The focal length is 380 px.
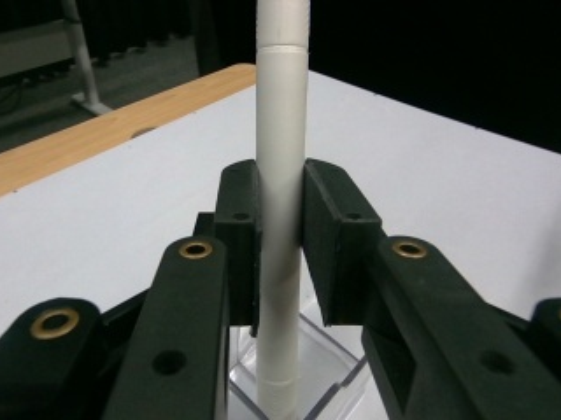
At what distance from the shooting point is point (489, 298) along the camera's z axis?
26.6 cm

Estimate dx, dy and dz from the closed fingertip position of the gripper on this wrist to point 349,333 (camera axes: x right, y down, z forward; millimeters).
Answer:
(45, 79, 125)

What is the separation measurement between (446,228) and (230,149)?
0.21 metres

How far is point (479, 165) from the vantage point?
38.8 centimetres

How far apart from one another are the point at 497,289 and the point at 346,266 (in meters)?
0.24

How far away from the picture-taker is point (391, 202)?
335mm

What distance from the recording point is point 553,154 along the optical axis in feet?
1.34

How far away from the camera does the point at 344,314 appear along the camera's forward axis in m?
0.09

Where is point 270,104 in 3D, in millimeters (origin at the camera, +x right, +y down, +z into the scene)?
(-3, -26, 94)

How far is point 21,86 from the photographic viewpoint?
1884 mm

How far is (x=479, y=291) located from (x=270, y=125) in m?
0.24

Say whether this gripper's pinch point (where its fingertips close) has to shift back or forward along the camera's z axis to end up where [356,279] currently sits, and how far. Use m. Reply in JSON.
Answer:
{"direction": "back", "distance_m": 0.026}

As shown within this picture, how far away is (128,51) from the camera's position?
2.33 metres

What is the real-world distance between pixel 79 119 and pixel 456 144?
172.6 cm

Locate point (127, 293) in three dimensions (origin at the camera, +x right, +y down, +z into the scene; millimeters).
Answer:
(-99, 54, 239)

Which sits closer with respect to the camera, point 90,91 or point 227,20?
point 227,20

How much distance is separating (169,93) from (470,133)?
0.37 meters

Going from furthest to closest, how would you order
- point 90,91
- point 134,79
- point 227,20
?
point 134,79 → point 90,91 → point 227,20

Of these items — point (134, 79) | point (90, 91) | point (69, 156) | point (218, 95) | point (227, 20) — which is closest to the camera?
point (69, 156)

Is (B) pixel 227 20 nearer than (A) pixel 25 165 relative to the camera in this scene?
No

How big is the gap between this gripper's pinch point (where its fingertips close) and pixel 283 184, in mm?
13

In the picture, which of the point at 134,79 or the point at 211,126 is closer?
the point at 211,126

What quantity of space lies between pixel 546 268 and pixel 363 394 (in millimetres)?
180

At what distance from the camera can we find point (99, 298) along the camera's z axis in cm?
23.4

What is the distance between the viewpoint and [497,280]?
0.28 metres

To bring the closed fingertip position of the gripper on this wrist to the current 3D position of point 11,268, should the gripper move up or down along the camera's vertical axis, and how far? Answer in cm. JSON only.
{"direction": "down", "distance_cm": 4.4}

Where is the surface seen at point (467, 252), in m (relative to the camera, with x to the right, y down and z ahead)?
(0.140, 0.032, 0.296)
